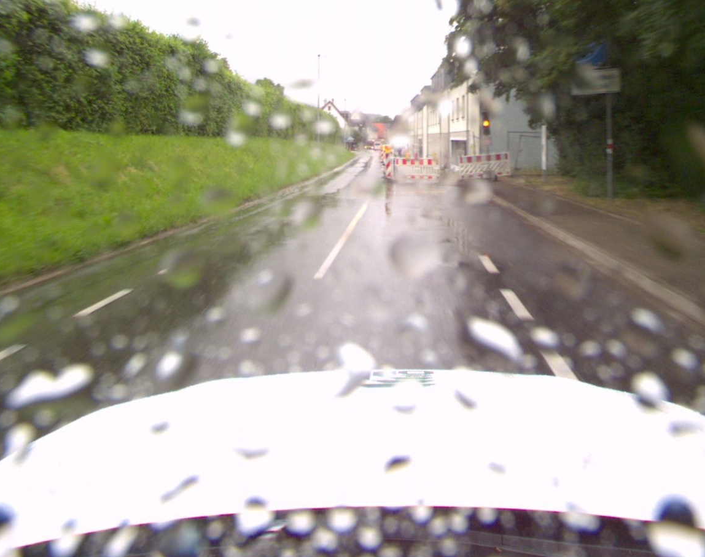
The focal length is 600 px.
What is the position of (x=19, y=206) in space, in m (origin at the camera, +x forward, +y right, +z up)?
(9.10, -4.96, 1.11)

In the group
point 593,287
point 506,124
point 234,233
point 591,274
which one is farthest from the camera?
point 506,124

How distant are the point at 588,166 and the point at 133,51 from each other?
14.5 metres

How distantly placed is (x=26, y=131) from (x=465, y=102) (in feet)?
85.1

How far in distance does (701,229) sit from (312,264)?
5.77 meters

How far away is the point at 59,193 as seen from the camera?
1020cm

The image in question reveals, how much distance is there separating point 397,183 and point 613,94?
12.7m

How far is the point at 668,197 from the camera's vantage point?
12.9 meters

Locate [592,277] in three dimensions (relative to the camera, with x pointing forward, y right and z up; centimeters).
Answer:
(679, 272, 4)

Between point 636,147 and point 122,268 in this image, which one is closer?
point 122,268

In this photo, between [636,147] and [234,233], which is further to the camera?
[636,147]

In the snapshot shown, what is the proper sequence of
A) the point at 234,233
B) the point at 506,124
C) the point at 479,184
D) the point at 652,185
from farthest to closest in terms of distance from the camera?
1. the point at 506,124
2. the point at 479,184
3. the point at 652,185
4. the point at 234,233

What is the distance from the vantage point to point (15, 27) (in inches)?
509

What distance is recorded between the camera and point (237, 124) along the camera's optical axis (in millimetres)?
30996

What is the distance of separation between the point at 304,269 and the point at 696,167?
28.7 feet

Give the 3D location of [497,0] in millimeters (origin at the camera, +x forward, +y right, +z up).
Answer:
(8227, 2178, 4082)

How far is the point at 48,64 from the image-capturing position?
1410 centimetres

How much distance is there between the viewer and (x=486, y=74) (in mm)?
22058

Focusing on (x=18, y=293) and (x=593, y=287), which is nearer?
(x=593, y=287)

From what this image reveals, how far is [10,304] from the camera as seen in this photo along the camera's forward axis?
7337 millimetres

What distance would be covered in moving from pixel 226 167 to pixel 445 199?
30.5 feet

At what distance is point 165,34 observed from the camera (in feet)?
73.7

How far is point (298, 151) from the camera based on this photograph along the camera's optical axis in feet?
122
